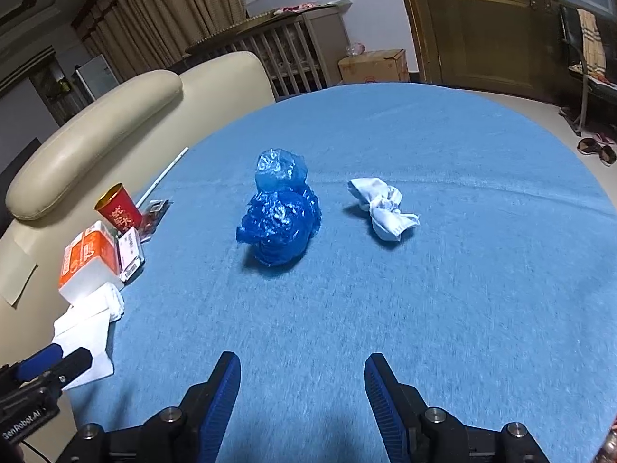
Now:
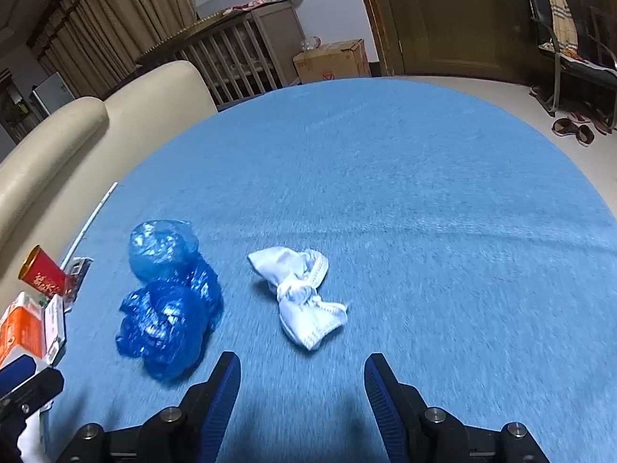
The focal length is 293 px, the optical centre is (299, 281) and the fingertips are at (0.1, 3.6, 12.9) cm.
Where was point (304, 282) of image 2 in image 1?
[389, 200]
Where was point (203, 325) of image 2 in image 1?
[310, 228]
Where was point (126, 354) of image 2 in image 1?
[245, 239]
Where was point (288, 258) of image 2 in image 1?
[378, 184]
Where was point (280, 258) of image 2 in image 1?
[373, 183]
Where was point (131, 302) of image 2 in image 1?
[260, 198]
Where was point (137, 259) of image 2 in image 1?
[263, 174]
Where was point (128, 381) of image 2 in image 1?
[225, 278]
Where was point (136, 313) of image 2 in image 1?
[265, 205]
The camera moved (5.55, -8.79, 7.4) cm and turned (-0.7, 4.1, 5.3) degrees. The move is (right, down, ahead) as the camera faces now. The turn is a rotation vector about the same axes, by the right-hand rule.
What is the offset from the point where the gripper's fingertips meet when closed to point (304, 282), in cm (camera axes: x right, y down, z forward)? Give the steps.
In image 1: (389, 200)
Lens distortion: too large to triangulate
Depth ≈ 18.9 cm
Right of the camera = (x − centre x) × depth / focal length = (304 − 299) × 18.9 / 293 = 0.3 cm
Down from the camera = (y − centre y) × depth / focal length = (282 − 281) × 18.9 / 293 = 0.1 cm
From the fingertips = (right, down, depth) − fingertips = (0.3, 0.1, 18.9) − (0.1, 3.6, 12.9) = (0.2, -3.5, 6.0) cm
Is that point where the fingertips would close? no
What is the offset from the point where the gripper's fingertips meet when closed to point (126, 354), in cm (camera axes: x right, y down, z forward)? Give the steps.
In image 1: (245, 239)
Lens distortion: too large to triangulate
Depth ≈ 17.8 cm
Right of the camera ≈ -12.4 cm
Down from the camera ≈ 5.2 cm
From the fingertips = (right, down, depth) − fingertips = (-12.4, 5.2, 17.8) − (0.1, 3.6, 12.9) = (-12.5, 1.6, 4.9) cm
Is that point where the fingertips would close? no
